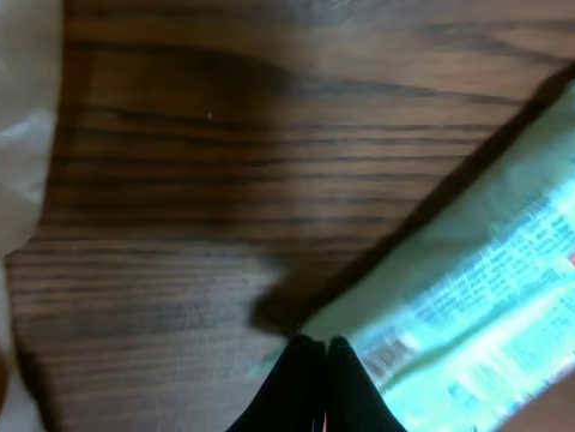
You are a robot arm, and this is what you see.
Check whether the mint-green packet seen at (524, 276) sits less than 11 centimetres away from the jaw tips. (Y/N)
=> Y
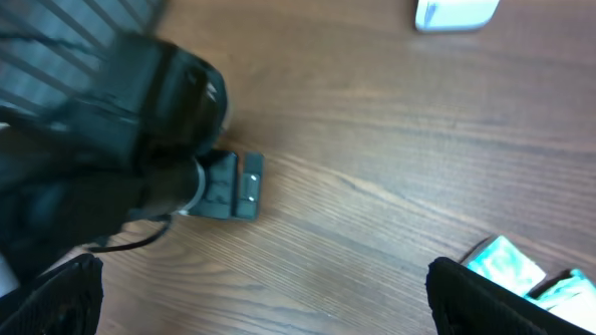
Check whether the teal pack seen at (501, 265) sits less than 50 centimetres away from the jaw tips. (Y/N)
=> Y
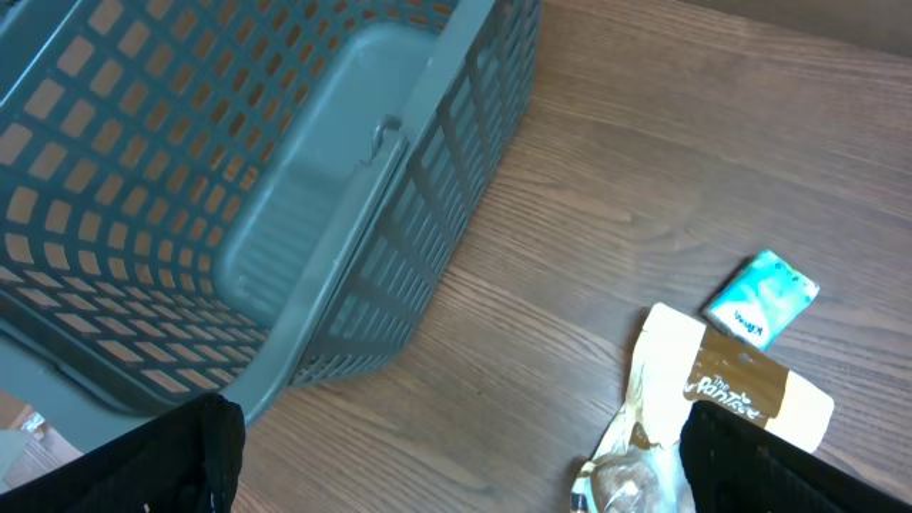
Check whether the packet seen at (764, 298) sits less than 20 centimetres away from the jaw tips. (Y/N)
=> N
